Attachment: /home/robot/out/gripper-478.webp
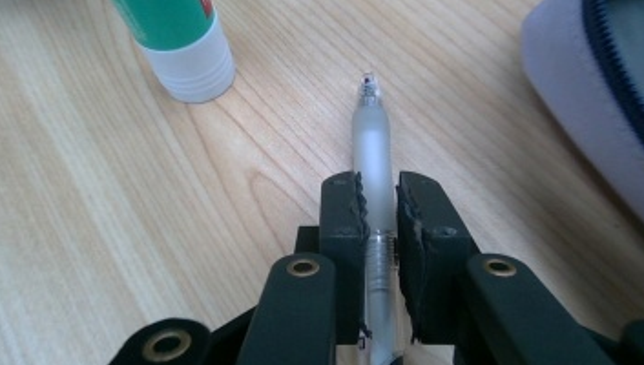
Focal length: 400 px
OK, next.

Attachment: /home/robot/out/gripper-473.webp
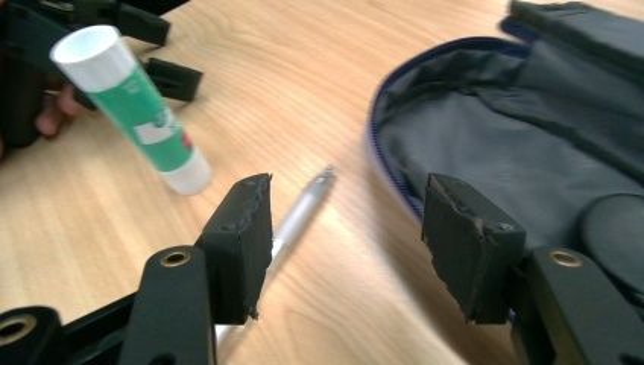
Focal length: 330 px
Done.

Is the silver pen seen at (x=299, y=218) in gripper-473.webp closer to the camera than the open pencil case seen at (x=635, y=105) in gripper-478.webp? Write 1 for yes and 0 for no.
0
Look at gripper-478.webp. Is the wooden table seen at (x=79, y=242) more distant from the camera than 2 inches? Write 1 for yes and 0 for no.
1
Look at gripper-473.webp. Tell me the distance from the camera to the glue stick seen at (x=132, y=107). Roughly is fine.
approx. 6 inches
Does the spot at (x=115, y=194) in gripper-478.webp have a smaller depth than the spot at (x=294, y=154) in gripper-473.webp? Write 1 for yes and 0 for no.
1
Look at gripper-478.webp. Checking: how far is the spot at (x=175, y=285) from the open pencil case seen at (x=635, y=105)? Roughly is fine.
approx. 5 inches
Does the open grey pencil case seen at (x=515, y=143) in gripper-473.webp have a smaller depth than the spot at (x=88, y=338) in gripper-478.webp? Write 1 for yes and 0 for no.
0
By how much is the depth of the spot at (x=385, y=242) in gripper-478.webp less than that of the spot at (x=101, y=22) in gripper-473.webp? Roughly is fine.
7 inches
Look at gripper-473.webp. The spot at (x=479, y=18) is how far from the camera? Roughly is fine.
approx. 10 inches
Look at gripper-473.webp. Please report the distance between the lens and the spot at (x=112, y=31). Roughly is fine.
approx. 5 inches
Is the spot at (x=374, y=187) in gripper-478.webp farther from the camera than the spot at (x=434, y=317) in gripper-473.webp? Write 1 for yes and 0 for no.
0
